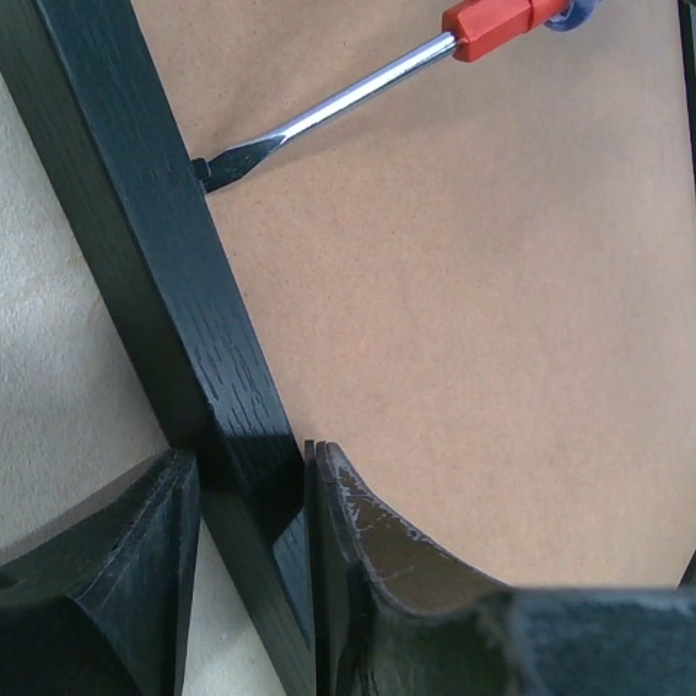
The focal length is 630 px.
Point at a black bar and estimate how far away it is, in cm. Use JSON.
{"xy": [67, 44], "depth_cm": 10.8}
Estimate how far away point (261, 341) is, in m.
0.152
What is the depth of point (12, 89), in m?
0.122
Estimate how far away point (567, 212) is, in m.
0.246
